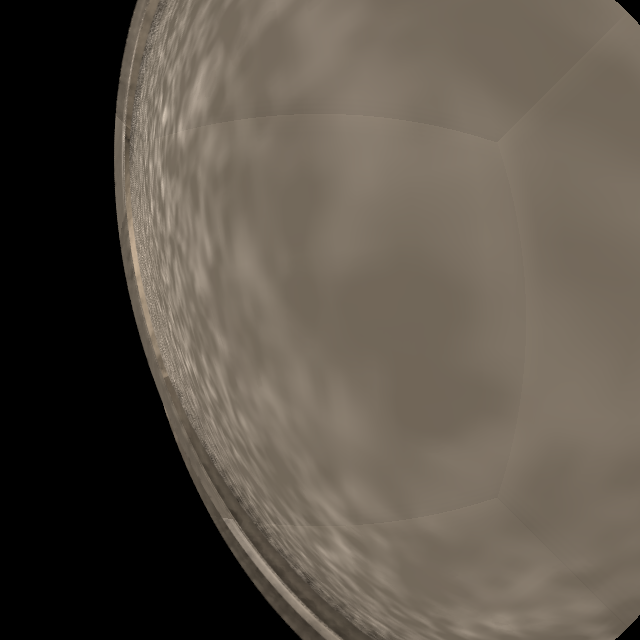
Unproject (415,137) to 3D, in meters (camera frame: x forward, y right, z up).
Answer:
(0.067, 0.031, 0.059)

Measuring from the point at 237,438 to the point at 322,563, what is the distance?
0.290 m

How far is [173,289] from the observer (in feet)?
1.698

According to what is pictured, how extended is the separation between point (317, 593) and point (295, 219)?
136.2 cm

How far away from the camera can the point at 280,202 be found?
0.132 metres

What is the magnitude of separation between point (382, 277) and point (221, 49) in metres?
0.261

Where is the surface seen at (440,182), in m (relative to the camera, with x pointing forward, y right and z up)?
(0.067, 0.037, 0.042)

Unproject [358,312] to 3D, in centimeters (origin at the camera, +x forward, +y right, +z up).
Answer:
(11.1, 1.6, 0.3)

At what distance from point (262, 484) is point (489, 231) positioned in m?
0.496

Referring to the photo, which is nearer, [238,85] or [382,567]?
[238,85]

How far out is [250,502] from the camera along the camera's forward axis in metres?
0.719

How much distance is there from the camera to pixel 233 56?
0.125 meters

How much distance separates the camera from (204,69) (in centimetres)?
16.8

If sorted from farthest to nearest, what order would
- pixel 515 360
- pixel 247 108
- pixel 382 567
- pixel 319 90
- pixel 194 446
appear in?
pixel 194 446, pixel 382 567, pixel 247 108, pixel 319 90, pixel 515 360

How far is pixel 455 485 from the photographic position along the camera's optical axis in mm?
90

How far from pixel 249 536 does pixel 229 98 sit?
162.0cm

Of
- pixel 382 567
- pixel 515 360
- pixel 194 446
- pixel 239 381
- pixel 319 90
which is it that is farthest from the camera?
pixel 194 446

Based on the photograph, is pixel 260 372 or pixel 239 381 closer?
pixel 260 372

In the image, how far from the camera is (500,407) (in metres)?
0.070

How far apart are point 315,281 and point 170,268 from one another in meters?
0.490

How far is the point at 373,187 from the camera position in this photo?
0.086 m

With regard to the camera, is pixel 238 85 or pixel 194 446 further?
pixel 194 446

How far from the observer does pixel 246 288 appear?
19.4 cm
